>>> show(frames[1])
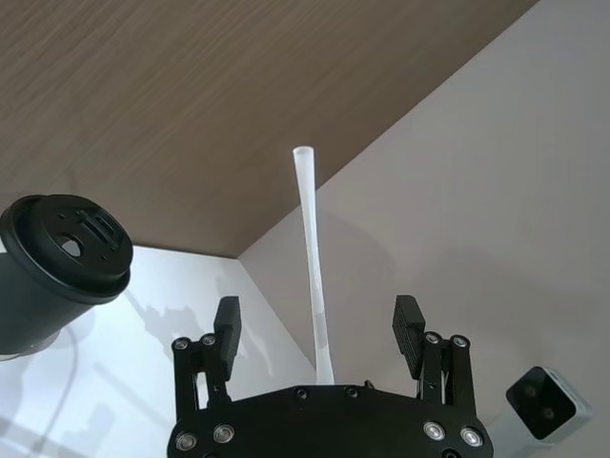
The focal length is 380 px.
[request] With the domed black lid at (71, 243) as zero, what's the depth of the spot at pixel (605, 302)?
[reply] 374 mm
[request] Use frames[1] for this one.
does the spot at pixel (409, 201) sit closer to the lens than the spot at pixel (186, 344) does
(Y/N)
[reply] N
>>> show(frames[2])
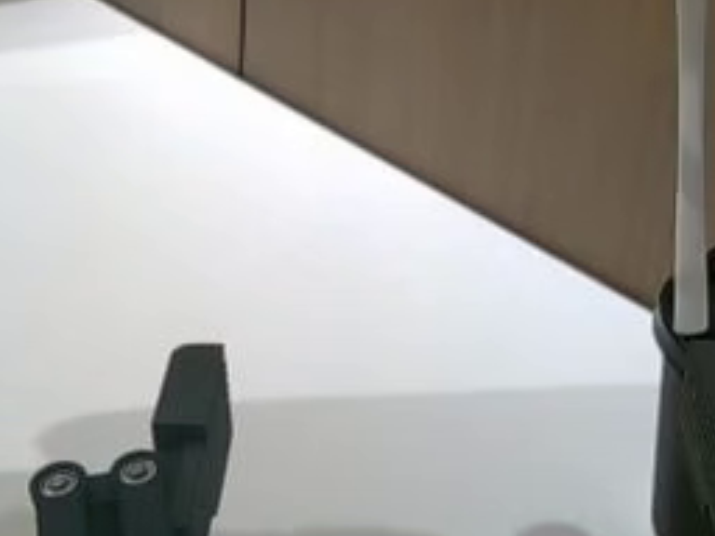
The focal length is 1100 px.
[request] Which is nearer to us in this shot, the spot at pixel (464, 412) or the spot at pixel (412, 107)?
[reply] the spot at pixel (464, 412)
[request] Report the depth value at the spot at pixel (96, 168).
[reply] 611 mm
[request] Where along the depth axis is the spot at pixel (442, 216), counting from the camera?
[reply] 594 mm
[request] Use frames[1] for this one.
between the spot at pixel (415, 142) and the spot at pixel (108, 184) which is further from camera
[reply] the spot at pixel (415, 142)
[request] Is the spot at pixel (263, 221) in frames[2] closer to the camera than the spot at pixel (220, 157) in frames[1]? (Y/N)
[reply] N
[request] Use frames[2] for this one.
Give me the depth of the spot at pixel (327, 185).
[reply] 614 mm
